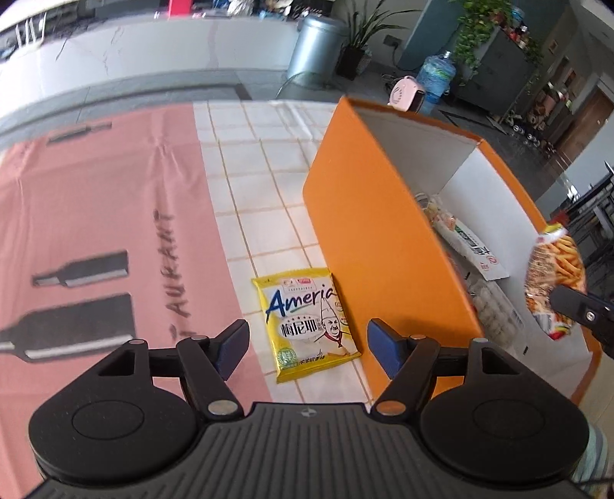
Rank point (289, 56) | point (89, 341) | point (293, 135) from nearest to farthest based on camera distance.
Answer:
point (89, 341)
point (293, 135)
point (289, 56)

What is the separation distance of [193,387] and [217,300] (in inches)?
5.82

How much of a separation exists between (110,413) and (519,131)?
14.750 feet

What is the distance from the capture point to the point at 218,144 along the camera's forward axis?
0.301 meters

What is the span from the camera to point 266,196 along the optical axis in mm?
279

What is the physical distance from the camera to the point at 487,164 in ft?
0.946

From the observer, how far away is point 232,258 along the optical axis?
23.2 centimetres

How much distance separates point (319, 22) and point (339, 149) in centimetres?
137.8

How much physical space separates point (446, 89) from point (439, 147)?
7.402ft

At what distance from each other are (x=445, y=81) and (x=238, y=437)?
2.523 m

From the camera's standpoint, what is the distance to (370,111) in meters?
0.224

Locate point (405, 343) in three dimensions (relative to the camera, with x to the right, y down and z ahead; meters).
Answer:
(0.039, 0.034, 0.105)

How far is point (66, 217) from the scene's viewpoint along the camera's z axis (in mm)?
199

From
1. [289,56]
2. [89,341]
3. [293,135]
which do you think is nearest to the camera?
[89,341]

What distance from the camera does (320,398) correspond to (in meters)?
0.191

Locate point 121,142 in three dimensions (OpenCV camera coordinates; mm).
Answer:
(-219, -135, 264)

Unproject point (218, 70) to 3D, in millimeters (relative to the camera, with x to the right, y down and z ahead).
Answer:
(-485, -1020, 1256)

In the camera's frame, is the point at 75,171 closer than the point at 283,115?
Yes

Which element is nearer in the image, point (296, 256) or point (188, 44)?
point (296, 256)

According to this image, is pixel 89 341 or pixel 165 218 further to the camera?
pixel 165 218

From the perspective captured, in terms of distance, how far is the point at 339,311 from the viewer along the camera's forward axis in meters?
0.218

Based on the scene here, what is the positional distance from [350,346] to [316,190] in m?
0.144

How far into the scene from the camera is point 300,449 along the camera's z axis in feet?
0.158
